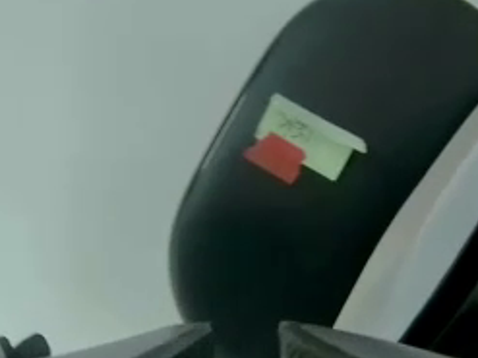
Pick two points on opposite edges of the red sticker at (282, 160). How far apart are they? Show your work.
Physical span ≈ 4.7 cm
Opposite edges: (256, 144), (300, 171)
Span in the image = √((300 − 256)² + (171 − 144)²) = 52 px
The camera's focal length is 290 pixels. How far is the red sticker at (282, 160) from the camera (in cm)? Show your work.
Depth = focal length × physical span ÷ span in the image = 290 × 4.7 ÷ 52 = 26.2 cm
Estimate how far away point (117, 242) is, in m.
0.416
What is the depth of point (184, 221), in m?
0.281
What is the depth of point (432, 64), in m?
0.231
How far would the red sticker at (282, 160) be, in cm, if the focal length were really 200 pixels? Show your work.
Depth = focal length × physical span ÷ span in the image = 200 × 4.7 ÷ 52 = 18.1 cm
